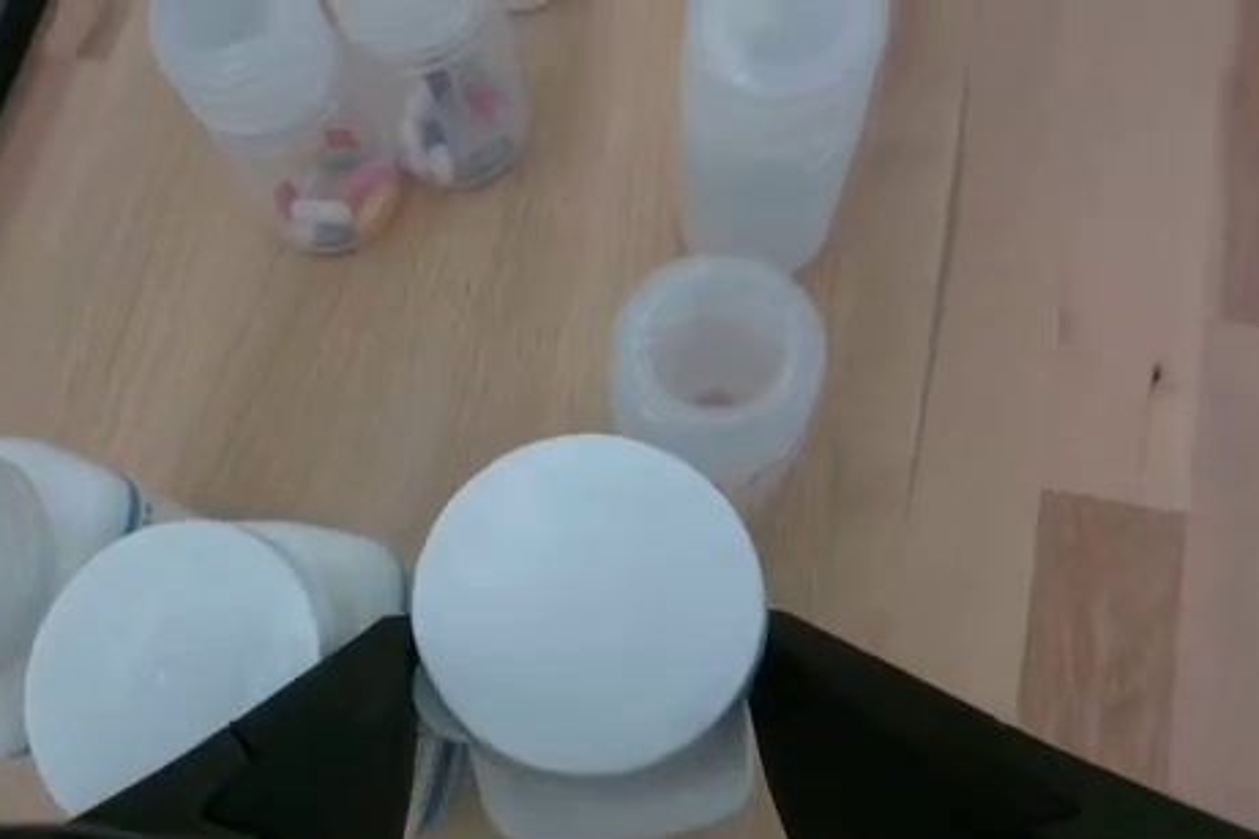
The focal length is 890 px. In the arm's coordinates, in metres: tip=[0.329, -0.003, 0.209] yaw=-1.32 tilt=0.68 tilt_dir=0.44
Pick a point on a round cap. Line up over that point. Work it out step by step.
Round cap: pixel (591, 608)
Spot straight below the gripper: (581, 656)
Error right in the picture ≈ 0.002 m
Error up in the picture ≈ 0.004 m
Picture right, in the arm's axes = (cos(yaw), sin(yaw)) = (cos(-1.32), sin(-1.32)) = (0.248, -0.969)
Picture up, in the arm's axes = (-sin(yaw), cos(yaw)) = (0.969, 0.248)
Move = error right × picture right + error up × picture up = 0.002 × (0.248, -0.969) + 0.004 × (0.969, 0.248) = (0.004, -0.001) m
New position = tip + move = (0.329, -0.003) + (0.004, -0.001) = (0.333, -0.004) m
Length of the move = √(0.004² + (-0.001)²) = 0.004 m
Lined up before the move (within 0.02 m)? 0.004 < 0.02, so yes
